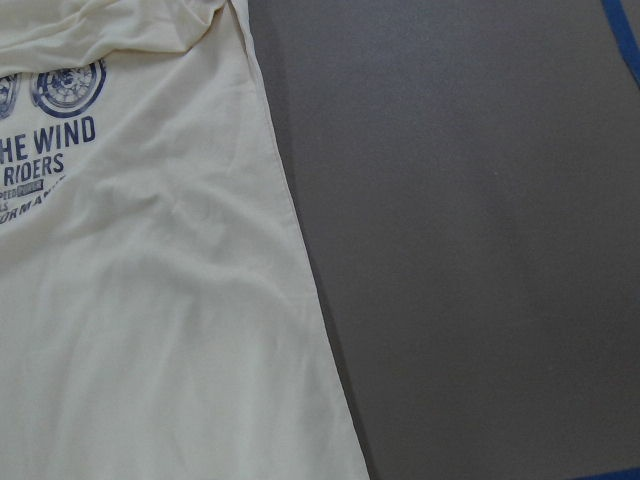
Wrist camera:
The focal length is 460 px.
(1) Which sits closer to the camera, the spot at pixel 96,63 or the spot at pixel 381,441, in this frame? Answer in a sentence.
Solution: That's the spot at pixel 381,441.
